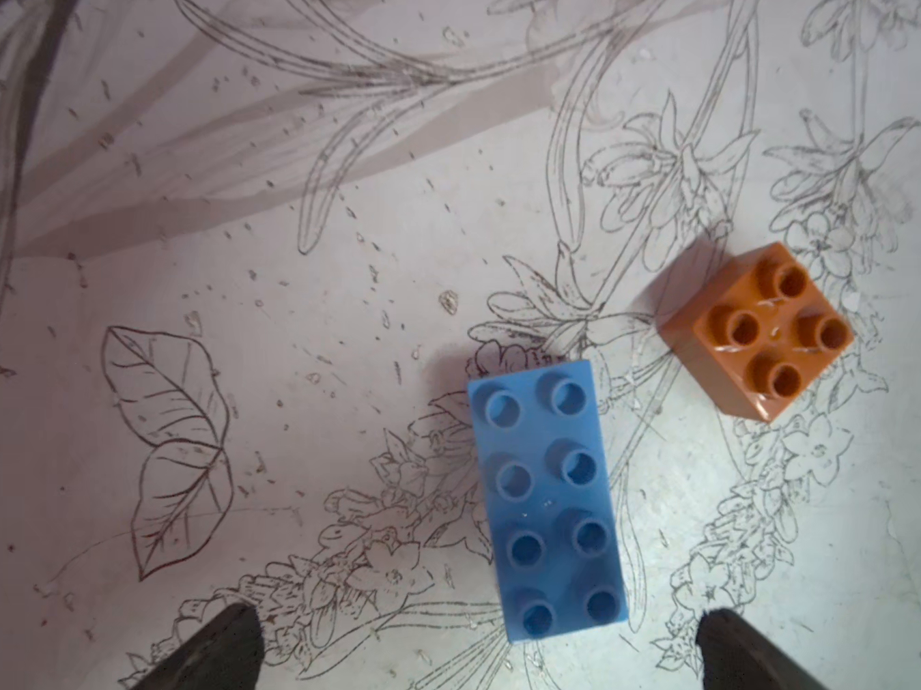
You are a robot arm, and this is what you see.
- If you packed items into a bag while scanning the picture left to right, would the orange-brown brick at (x=758, y=334) go in after the blue brick at (x=534, y=408)?
- Yes
- If a tracker's offset is estimated x minus true x (rightward positive), and it put the estimate on the blue brick at (x=534, y=408) when the truth was the orange-brown brick at (x=758, y=334), is the offset negative or positive?
- Negative
